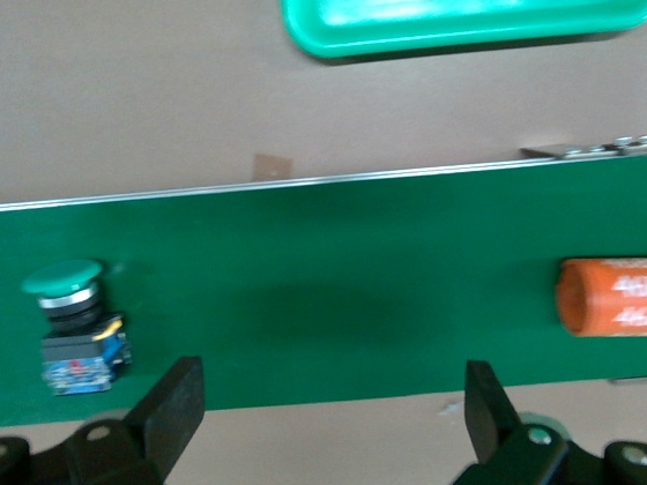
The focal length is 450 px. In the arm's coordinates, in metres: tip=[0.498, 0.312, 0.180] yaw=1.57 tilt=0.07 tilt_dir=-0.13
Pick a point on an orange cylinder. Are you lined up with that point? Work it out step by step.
Orange cylinder: at (610, 297)
Where the gripper would land: (350, 271)
Gap right in the picture ≈ 0.148 m
Gap up in the picture ≈ -0.007 m
Picture right, in the arm's axes = (cos(yaw), sin(yaw)) = (cos(1.57), sin(1.57)) = (0.001, 1.000)
Picture up, in the arm's axes = (-sin(yaw), cos(yaw)) = (-1.000, 0.001)
Move = gap right × picture right + gap up × picture up = 0.148 × (0.001, 1.000) + (-0.007) × (-1.000, 0.001) = (0.007, 0.148) m
Target = tip + move = (0.498, 0.312) + (0.007, 0.148) = (0.505, 0.460) m
Length of the move = √(0.007² + 0.148²) = 0.148 m
Lined up (within 0.02 m)? 0.148 ≥ 0.02, so no
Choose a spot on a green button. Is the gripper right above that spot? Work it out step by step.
Green button: at (66, 277)
Where the gripper would land: (350, 271)
Gap right in the picture ≈ -0.167 m
Gap up in the picture ≈ 0.003 m
Picture right, in the arm's axes = (cos(yaw), sin(yaw)) = (cos(1.57), sin(1.57)) = (0.001, 1.000)
Picture up, in the arm's axes = (-sin(yaw), cos(yaw)) = (-1.000, 0.001)
Move = gap right × picture right + gap up × picture up = -0.167 × (0.001, 1.000) + 0.003 × (-1.000, 0.001) = (-0.003, -0.167) m
Target = tip + move = (0.498, 0.312) + (-0.003, -0.167) = (0.495, 0.145) m
Length of the move = √((-0.003)² + (-0.167)²) = 0.167 m
Lined up (within 0.02 m)? 0.167 ≥ 0.02, so no
